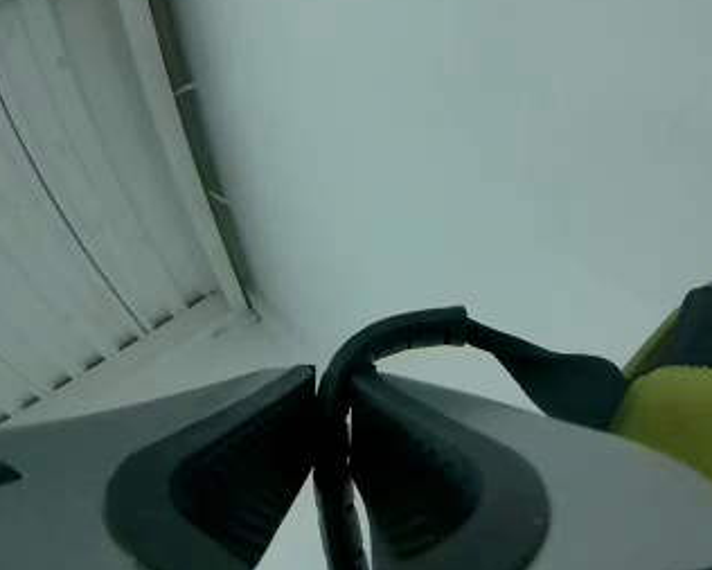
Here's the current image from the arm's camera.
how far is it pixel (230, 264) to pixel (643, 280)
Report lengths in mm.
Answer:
1587
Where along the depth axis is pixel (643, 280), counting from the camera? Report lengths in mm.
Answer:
327
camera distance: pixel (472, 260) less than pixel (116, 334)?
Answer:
yes
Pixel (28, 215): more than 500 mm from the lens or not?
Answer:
yes
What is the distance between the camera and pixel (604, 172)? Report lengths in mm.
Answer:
299
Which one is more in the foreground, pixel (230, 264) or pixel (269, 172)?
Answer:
pixel (269, 172)
